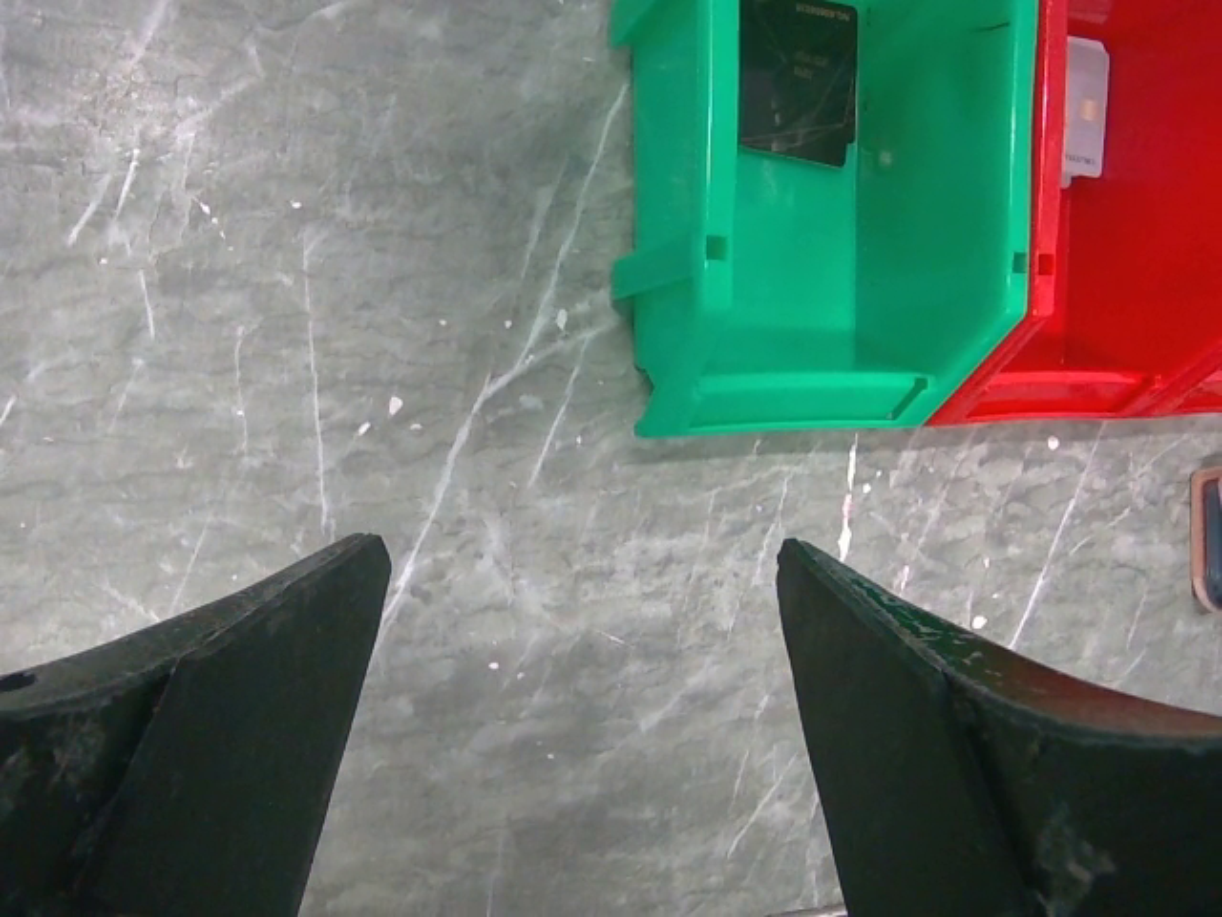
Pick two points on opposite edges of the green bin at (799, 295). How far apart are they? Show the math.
Physical size ≈ 13.0 cm
Edge pixels: (636, 217), (1028, 217)
Size in pixels = 1028 - 636 = 392 px
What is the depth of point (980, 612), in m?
0.356
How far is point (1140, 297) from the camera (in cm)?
32.2
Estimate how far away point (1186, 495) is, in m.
0.399
